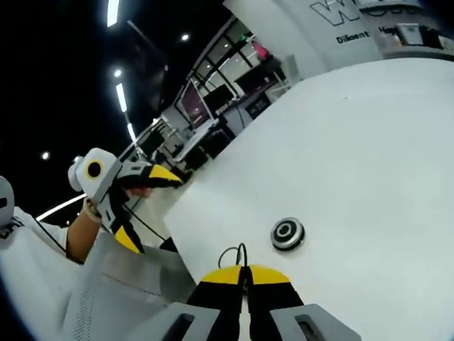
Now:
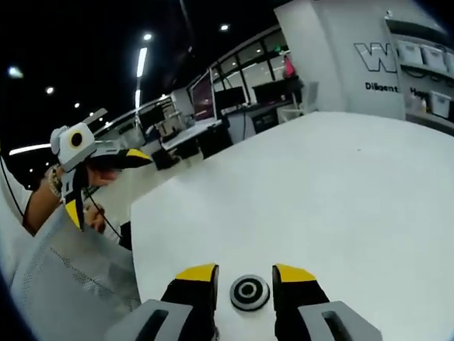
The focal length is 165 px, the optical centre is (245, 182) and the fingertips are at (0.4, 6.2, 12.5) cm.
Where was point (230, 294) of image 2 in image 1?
[271, 238]
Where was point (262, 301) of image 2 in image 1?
[298, 238]
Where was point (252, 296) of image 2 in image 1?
[288, 234]
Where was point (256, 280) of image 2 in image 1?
[291, 221]
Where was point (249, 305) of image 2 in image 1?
[287, 243]
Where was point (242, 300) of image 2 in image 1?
[281, 240]
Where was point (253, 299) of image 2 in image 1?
[290, 236]
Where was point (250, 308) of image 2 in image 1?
[289, 246]
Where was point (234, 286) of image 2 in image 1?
[272, 231]
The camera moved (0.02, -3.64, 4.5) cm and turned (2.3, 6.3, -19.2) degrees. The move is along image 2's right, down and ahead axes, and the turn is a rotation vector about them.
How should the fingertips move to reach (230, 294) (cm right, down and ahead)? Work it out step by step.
Same point in image 1: (271, 238)
Lens distortion: too large to triangulate
Estimated depth ≈ 14.7 cm
Right of the camera ≈ -1.6 cm
Down from the camera ≈ 12.0 cm
Offset = (right, down, depth) − fingertips = (-1.6, 12.0, 14.7) − (0.4, 6.2, 12.5) = (-2.0, 5.8, 2.2) cm
Would closing now pinch that exact spot? no
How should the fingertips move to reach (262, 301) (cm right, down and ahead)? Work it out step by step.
Same point in image 1: (298, 238)
Lens distortion: too large to triangulate
Estimated depth ≈ 13.4 cm
Right of the camera ≈ 1.8 cm
Down from the camera ≈ 12.0 cm
Offset = (right, down, depth) − fingertips = (1.8, 12.0, 13.4) − (0.4, 6.2, 12.5) = (1.4, 5.8, 0.9) cm
Would closing now pinch that exact spot? no
